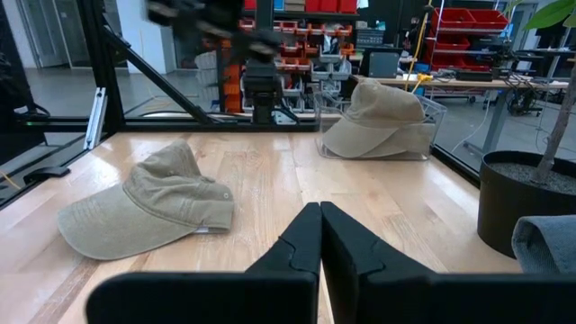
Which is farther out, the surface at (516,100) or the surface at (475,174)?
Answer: The surface at (516,100) is more distant.
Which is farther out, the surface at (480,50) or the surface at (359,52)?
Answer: The surface at (480,50) is more distant.
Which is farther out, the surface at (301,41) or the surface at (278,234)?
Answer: The surface at (301,41) is more distant.
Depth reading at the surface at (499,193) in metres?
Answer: Approximately 0.32 m.
